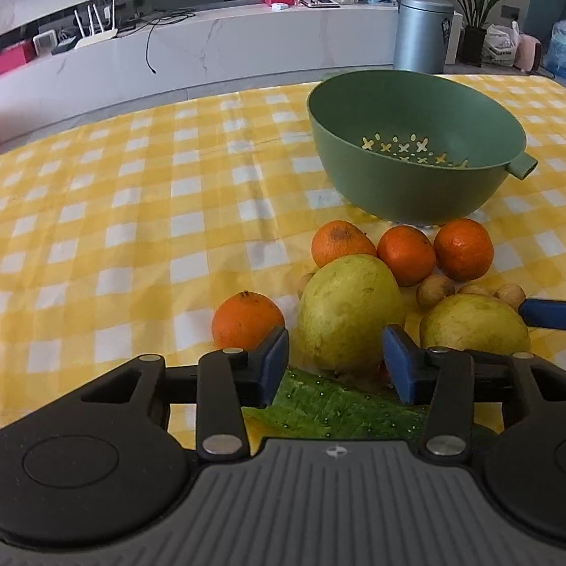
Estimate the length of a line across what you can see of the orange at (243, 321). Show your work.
True span ≈ 4.3 cm
Endpoints: (213, 343), (273, 301)
Span in the image = sqrt((273 - 213)^2 + (343 - 301)^2) = 73 px
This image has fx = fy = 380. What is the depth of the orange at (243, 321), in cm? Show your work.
Depth = focal length * true span / span in the image = 380 * 4.3 / 73 = 22.4 cm
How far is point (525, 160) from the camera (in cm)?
26.2
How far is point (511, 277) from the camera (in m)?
0.285
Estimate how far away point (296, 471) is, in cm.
5.5
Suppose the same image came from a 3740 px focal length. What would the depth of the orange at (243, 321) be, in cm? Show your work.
Depth = focal length * true span / span in the image = 3740 * 4.3 / 73 = 220.3 cm
